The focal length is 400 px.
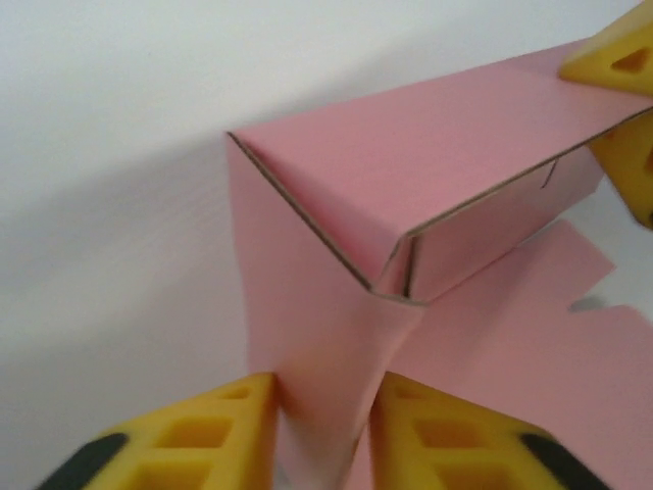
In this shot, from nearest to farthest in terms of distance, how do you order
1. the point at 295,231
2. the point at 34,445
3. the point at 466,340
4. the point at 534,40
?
1. the point at 295,231
2. the point at 34,445
3. the point at 466,340
4. the point at 534,40

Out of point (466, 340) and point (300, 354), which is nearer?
point (300, 354)

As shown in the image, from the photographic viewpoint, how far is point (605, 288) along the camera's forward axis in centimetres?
21.8

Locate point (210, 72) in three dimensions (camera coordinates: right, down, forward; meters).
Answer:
(-0.051, -0.078, 0.180)

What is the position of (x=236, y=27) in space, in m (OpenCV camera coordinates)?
(-0.043, -0.107, 0.196)

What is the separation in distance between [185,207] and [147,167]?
21 millimetres

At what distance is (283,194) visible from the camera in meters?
0.065

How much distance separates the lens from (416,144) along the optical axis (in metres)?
0.072

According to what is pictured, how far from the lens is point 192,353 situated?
0.134 metres

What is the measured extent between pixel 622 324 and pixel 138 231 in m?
0.230

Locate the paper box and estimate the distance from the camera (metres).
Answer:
(429, 153), 0.069 metres

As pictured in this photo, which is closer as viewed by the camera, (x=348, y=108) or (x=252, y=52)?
(x=348, y=108)

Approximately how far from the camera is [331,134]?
0.074m

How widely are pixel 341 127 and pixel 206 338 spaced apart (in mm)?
92

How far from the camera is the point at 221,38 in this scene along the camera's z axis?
18.9 cm

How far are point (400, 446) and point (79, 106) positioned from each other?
162 mm

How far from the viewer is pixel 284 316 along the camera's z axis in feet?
0.256

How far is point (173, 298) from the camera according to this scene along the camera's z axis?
0.453 ft
